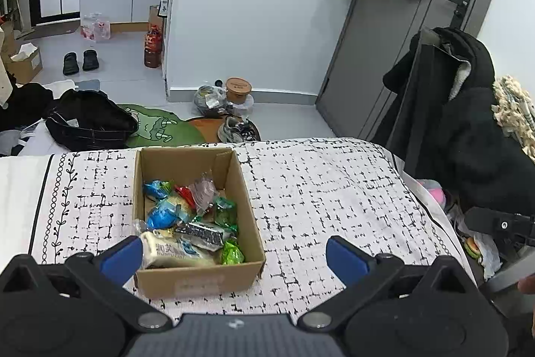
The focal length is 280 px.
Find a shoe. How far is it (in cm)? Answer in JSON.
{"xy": [237, 130], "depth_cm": 119.2}
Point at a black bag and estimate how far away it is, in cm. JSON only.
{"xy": [91, 122], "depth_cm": 98.1}
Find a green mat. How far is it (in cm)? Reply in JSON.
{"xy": [159, 129], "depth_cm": 128.1}
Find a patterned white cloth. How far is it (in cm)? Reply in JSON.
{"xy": [313, 199], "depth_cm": 51.2}
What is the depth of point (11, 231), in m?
0.35
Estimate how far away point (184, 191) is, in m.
0.45
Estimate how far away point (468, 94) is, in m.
0.48
